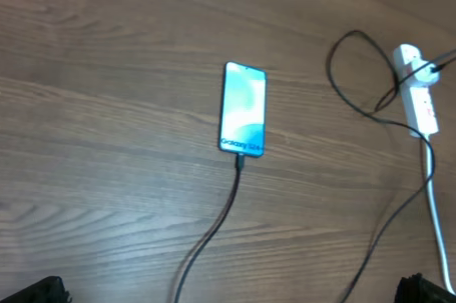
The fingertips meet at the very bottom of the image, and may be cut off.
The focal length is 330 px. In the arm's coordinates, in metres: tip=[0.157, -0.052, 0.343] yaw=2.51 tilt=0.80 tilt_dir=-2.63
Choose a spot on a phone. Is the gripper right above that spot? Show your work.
Phone: at (242, 139)
Spot straight below the gripper: (114, 271)
Error right in the image ≈ 0.173 m
Error up in the image ≈ 0.202 m
Image right, in the arm's axes = (cos(yaw), sin(yaw)) = (cos(2.51), sin(2.51)) = (-0.807, 0.590)
Image up, in the arm's axes = (-sin(yaw), cos(yaw)) = (-0.590, -0.807)
Move = error right × image right + error up × image up = 0.173 × (-0.807, 0.590) + 0.202 × (-0.590, -0.807) = (-0.259, -0.061) m
Goal = tip + move = (0.157, -0.052) + (-0.259, -0.061) = (-0.102, -0.113) m
Length of the move = √((-0.259)² + (-0.061)²) = 0.266 m
Lined up (within 0.02 m)? 0.266 ≥ 0.02, so no
